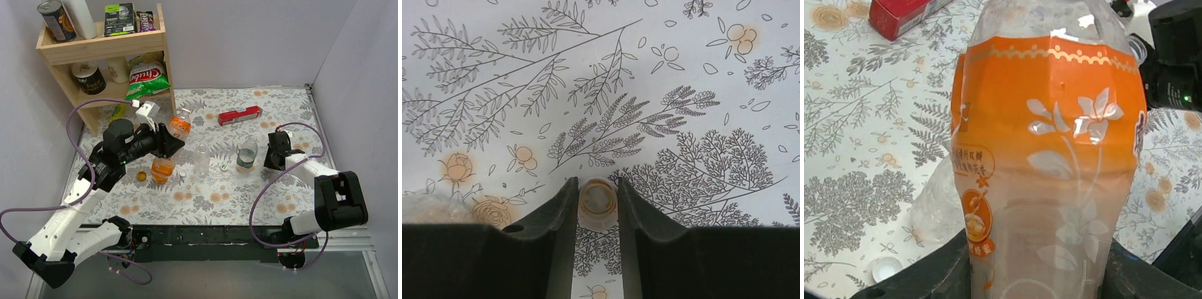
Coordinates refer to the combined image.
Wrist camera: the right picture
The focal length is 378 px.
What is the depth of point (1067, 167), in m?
0.08
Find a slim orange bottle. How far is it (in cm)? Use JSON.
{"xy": [1047, 187], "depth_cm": 8.3}
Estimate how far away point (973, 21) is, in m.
0.57
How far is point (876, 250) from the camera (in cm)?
40.4
